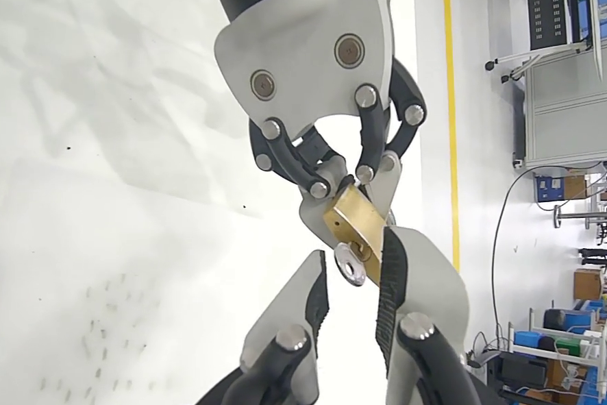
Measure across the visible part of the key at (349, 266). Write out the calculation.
Actual size ≈ 2.1 cm
Opposite edges: (335, 247), (363, 284)
Size in pixels = √((363 - 335)² + (284 - 247)²) = 46 px
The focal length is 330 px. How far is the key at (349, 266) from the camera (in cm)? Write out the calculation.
Depth = focal length · actual size / size in pixels = 330 · 2.1 / 46 = 15.1 cm
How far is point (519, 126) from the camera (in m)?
3.062
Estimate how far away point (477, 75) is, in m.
2.439
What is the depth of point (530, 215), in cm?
334.8
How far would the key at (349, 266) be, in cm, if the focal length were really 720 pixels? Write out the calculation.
Depth = focal length · actual size / size in pixels = 720 · 2.1 / 46 = 32.9 cm
